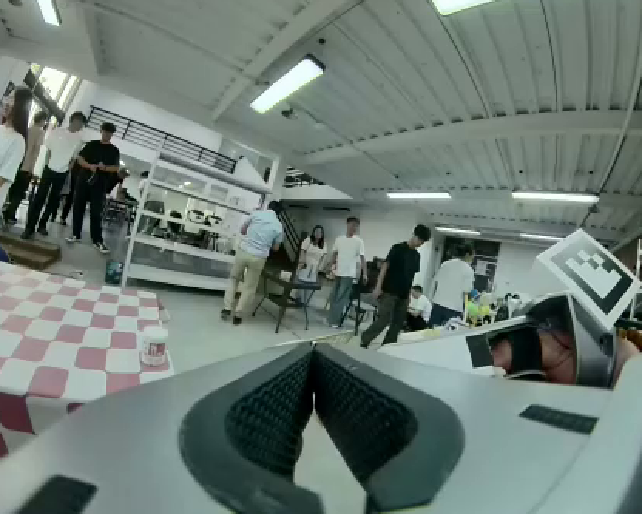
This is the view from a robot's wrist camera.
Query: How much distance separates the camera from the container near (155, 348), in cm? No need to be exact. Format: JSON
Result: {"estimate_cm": 42}
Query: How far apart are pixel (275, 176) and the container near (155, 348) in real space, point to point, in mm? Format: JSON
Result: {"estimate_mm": 4076}
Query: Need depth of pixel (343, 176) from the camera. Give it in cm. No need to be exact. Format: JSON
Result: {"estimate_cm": 506}
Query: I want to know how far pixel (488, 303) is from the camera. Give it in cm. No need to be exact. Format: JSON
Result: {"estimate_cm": 144}
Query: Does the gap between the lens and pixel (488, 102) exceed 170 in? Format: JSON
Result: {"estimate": false}
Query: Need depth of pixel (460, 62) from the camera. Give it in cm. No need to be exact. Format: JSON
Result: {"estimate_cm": 143}
